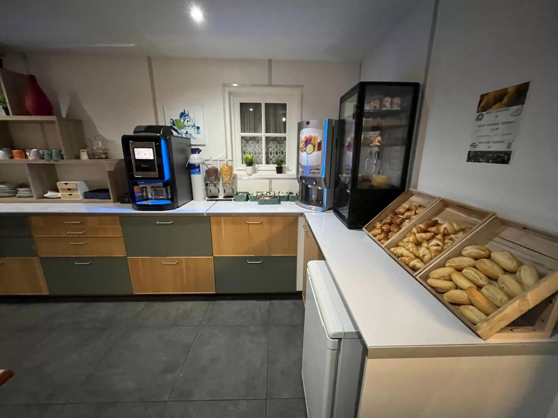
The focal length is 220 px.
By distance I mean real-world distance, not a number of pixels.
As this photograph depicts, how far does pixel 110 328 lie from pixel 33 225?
1.11m

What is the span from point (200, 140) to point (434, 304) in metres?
2.38

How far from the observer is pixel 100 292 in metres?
2.08

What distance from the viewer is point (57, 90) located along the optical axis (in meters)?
2.20

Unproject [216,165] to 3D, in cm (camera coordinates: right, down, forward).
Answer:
(-70, -49, 247)

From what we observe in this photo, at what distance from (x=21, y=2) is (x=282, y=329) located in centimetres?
280

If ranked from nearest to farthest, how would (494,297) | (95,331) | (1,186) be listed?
(494,297) < (95,331) < (1,186)

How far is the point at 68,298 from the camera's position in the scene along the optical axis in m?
2.14

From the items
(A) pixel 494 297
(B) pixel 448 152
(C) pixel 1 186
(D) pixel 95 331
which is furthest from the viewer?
(C) pixel 1 186

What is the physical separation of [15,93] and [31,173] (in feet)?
2.34

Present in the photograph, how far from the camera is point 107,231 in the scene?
6.32ft

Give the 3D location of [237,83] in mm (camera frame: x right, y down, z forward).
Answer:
(-425, -1288, 2264)

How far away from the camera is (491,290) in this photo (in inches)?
28.8

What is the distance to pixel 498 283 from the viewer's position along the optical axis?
0.75 metres

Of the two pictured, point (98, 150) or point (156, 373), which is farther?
point (98, 150)

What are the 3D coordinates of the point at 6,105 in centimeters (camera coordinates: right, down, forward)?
(-245, -93, 199)

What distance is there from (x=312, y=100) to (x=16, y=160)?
2.86 metres

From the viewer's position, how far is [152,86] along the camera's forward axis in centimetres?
224

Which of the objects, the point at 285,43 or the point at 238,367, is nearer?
the point at 238,367

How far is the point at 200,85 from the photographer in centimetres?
225

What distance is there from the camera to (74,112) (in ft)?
7.39

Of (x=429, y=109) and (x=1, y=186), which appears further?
(x=1, y=186)

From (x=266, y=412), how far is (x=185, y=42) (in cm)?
272
